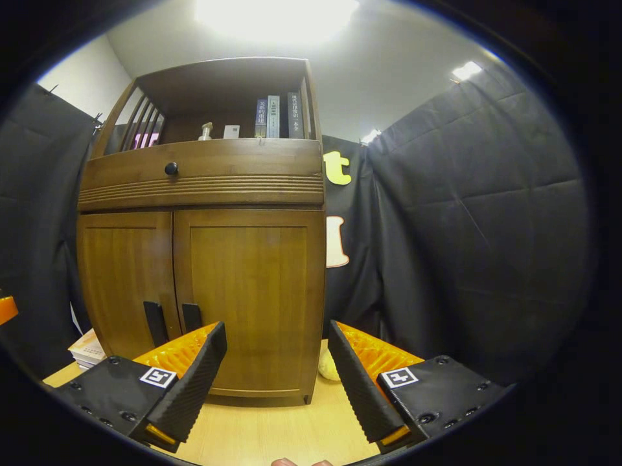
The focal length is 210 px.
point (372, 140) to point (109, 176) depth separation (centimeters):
98.4
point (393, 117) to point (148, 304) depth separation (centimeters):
93.8
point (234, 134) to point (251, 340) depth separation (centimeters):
22.9
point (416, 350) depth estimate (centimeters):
78.3
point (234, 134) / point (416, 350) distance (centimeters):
129.5
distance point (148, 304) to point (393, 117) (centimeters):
170.0
